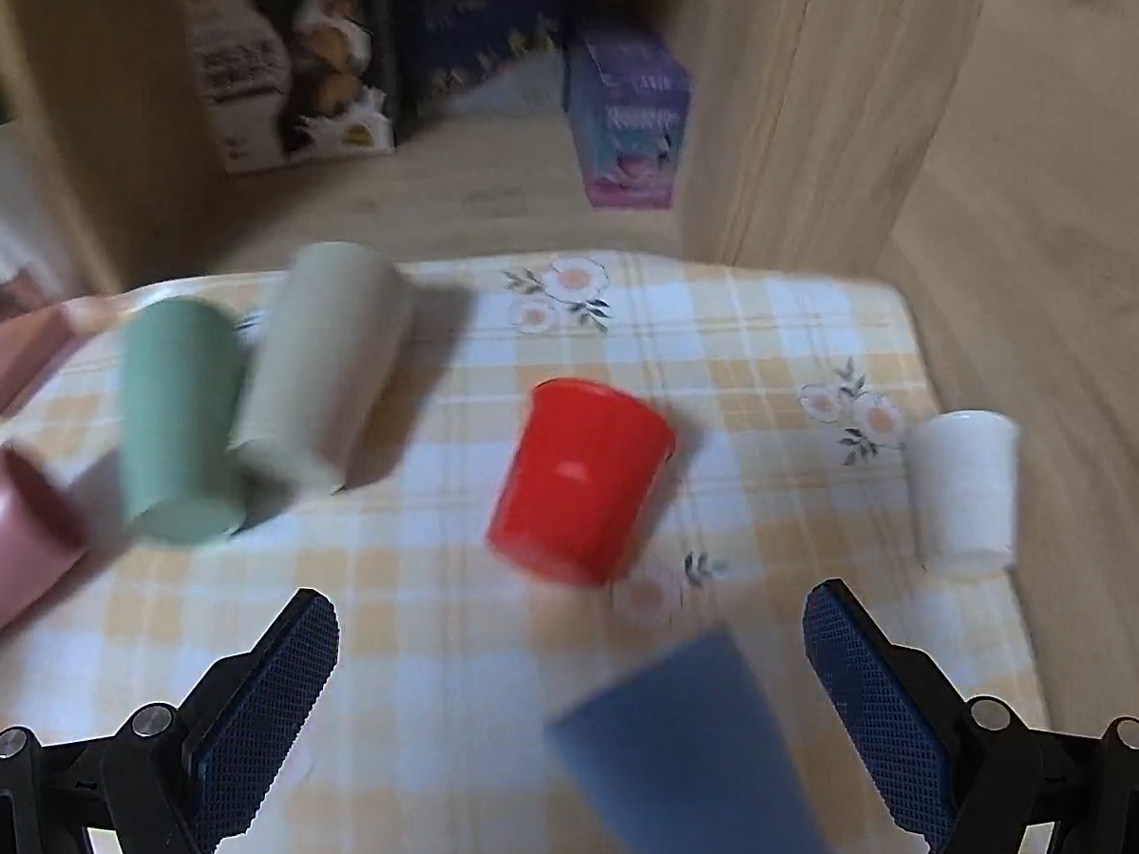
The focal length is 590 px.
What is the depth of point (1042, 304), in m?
0.221
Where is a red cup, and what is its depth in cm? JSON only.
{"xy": [592, 453], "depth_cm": 21.4}
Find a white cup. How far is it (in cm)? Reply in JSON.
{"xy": [961, 458], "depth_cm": 22.9}
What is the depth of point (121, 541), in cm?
23.4
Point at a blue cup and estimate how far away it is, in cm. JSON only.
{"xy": [676, 753], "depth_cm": 14.8}
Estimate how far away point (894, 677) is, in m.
0.075
